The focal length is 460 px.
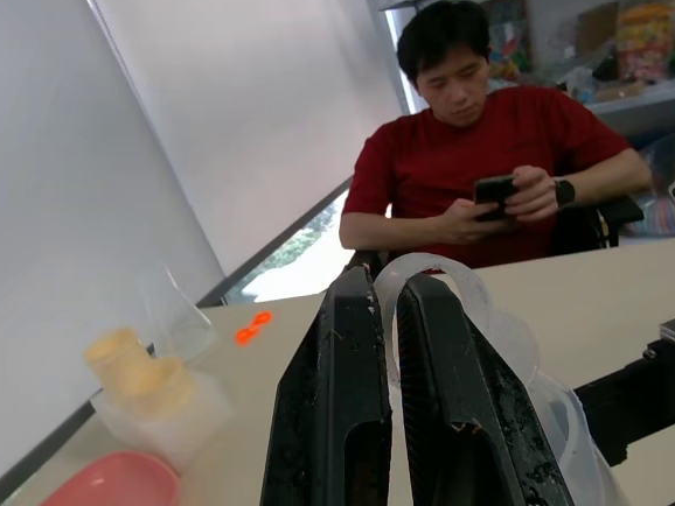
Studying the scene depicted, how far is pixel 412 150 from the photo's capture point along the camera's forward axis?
1.038 m

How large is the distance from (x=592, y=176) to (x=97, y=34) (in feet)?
3.115

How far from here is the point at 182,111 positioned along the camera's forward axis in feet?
3.095

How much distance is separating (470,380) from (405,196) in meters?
0.998

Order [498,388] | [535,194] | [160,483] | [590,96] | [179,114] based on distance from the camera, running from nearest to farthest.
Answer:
1. [498,388]
2. [160,483]
3. [535,194]
4. [179,114]
5. [590,96]

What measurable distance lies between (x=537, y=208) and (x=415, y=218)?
24.6 cm

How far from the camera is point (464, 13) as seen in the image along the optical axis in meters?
0.915

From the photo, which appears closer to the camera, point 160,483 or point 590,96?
point 160,483

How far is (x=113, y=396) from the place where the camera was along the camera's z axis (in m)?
0.452

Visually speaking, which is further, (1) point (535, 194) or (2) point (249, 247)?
(2) point (249, 247)

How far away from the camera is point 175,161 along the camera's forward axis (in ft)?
3.009

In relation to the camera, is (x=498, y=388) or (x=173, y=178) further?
(x=173, y=178)

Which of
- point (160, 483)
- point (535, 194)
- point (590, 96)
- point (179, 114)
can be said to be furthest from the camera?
point (590, 96)

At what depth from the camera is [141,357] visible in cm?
47.8

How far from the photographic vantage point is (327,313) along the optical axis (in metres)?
0.079

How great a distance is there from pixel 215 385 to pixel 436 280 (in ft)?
1.400

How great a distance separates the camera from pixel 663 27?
4.180ft

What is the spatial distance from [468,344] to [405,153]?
1011 mm

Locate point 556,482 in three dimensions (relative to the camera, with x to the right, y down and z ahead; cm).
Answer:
(2.8, 2.9, 5.8)

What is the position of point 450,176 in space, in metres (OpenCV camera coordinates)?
(0.240, -0.164, 0.986)

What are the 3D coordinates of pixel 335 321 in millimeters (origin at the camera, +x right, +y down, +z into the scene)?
(0, 11, 74)

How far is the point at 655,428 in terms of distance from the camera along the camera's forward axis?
144 mm

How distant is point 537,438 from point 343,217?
3.289 feet
